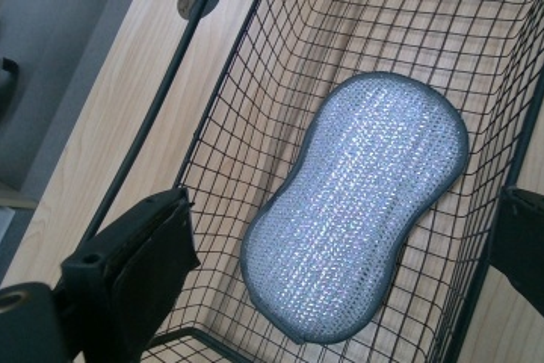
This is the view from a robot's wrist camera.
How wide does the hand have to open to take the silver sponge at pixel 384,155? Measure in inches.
I'd put it at 3.3 inches.
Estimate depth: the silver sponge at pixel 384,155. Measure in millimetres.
Its depth is about 197 millimetres.
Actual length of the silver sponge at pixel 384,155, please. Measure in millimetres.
170 millimetres end to end.
